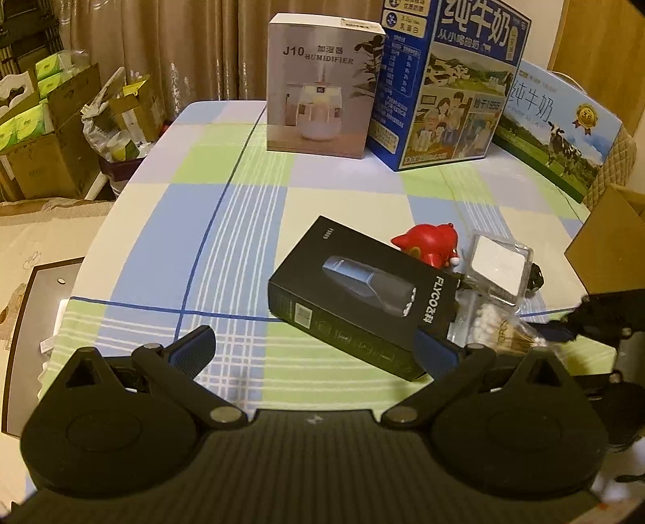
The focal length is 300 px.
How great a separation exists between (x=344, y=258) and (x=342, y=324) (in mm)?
51

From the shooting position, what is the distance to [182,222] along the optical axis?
0.29 meters

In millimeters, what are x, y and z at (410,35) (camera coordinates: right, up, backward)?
(107, 252, -262)

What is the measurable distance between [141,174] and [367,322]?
33.6 cm

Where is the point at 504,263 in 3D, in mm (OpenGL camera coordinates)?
(175, -6, -241)

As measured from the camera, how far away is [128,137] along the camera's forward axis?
0.73 m

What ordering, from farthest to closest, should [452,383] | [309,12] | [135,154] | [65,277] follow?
[309,12], [135,154], [65,277], [452,383]

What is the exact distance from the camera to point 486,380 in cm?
8.0

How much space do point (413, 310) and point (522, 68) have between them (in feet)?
1.77

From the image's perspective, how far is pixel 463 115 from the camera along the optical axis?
0.36 metres

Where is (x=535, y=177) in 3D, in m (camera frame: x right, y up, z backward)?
(0.420, 0.150, -0.448)

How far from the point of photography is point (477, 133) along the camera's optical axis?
15.69 inches

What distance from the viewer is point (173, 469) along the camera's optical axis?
0.04 m

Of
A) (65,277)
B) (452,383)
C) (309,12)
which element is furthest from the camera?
(309,12)

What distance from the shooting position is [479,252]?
251 mm

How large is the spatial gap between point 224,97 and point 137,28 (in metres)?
0.58

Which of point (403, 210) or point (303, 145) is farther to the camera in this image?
point (303, 145)

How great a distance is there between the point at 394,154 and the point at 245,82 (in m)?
1.09

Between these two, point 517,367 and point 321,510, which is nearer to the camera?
point 321,510

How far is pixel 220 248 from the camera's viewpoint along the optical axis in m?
0.27

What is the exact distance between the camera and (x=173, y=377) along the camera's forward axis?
0.07 metres

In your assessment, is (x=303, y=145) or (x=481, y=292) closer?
(x=481, y=292)

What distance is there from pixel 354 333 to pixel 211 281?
131mm
